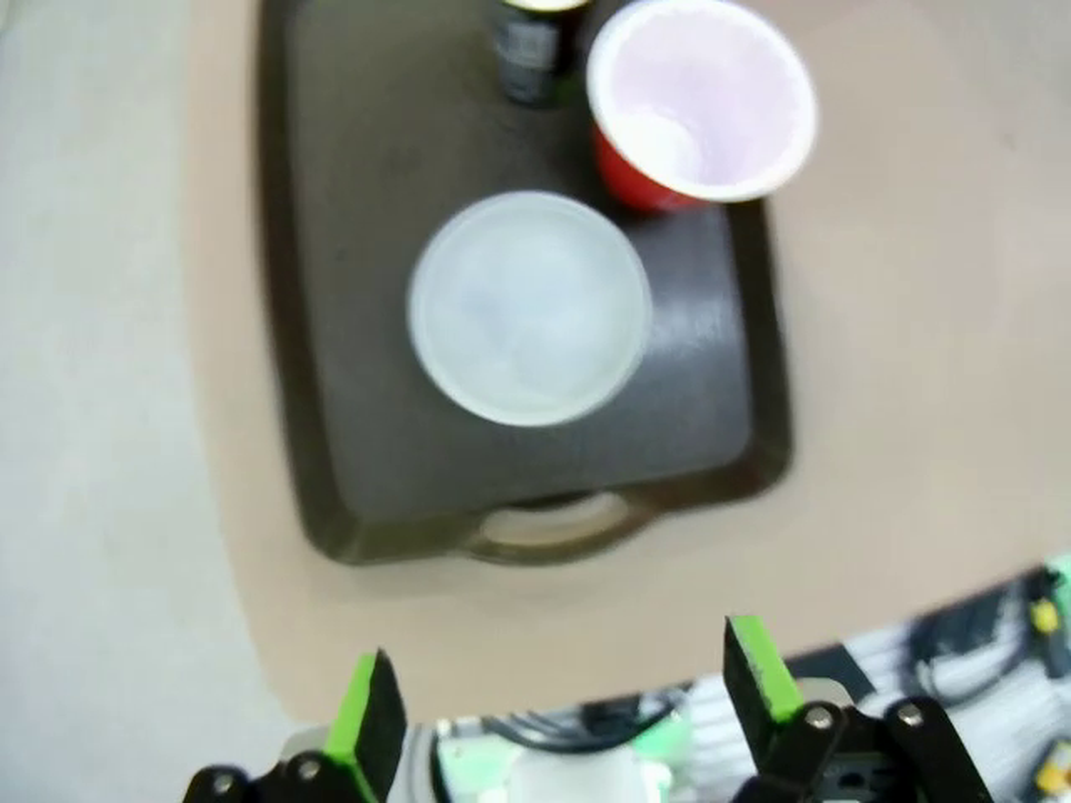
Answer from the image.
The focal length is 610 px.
How wide does the hand have to open to take the white bowl at 529,293, in centimeters? Round it.
I'd say 12 cm.
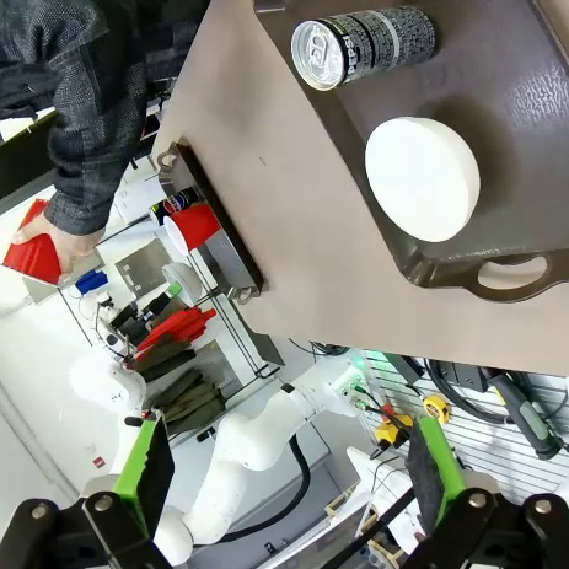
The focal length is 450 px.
How wide does the hand have to open to take the red cup at 192,226, in centimeters? Round it.
I'd say 8 cm.
